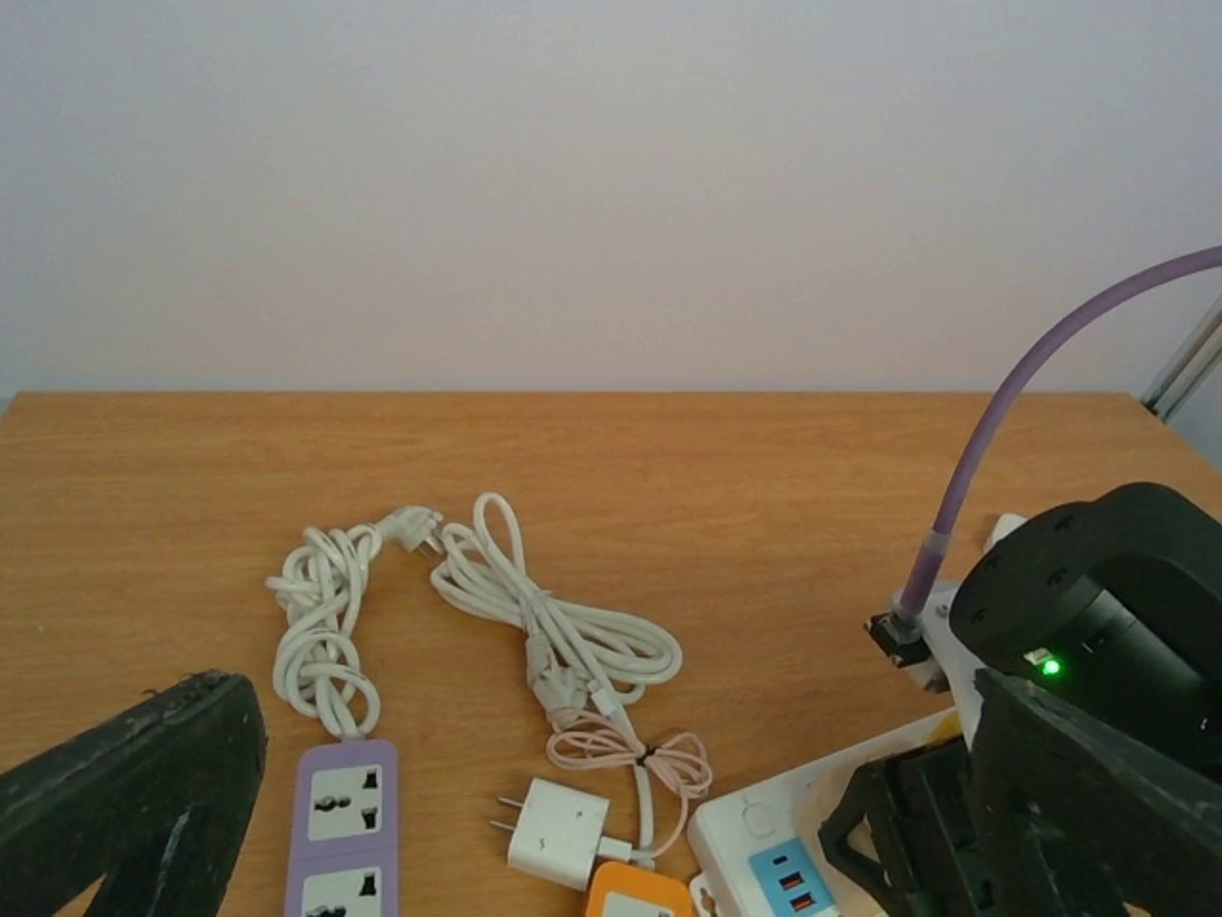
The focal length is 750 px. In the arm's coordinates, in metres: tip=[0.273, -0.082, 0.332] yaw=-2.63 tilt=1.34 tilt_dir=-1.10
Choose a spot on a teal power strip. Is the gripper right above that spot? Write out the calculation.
Teal power strip: pixel (787, 874)
Where the gripper would land: below the picture
Gap right in the picture ≈ 0.137 m
Gap up in the picture ≈ 0.101 m
Picture right, in the arm's axes = (cos(yaw), sin(yaw)) = (cos(-2.63), sin(-2.63)) = (-0.872, -0.490)
Picture up, in the arm's axes = (-sin(yaw), cos(yaw)) = (0.490, -0.872)
Move = gap right · picture right + gap up · picture up = 0.137 · (-0.872, -0.490) + 0.101 · (0.490, -0.872) = (-0.070, -0.155) m
New position = tip + move = (0.273, -0.082) + (-0.070, -0.155) = (0.203, -0.237) m
Distance to move = √((-0.070)² + (-0.155)²) = 0.170 m
Lined up (within 0.02 m)? 0.170 ≥ 0.02, so no
